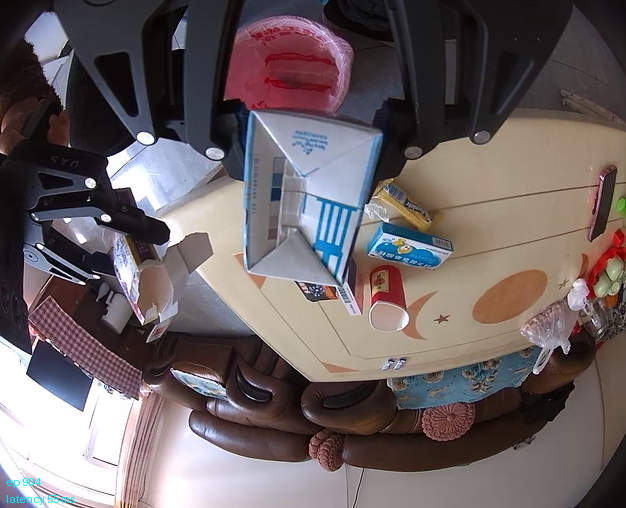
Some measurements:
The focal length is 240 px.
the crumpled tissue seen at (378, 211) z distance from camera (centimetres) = 29.1
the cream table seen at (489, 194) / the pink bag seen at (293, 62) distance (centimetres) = 59.2
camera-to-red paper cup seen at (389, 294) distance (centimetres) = 32.1
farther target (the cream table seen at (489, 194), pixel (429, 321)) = pixel (429, 321)
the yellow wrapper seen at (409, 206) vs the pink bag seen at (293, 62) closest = yellow wrapper
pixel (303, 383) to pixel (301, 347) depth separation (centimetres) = 75.5
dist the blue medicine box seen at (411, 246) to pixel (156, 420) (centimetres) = 337.2
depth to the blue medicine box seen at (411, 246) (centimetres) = 30.2
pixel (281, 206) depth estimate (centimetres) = 8.1
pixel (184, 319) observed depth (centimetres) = 169.6
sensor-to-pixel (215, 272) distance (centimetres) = 44.8
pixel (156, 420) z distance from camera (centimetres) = 198.7
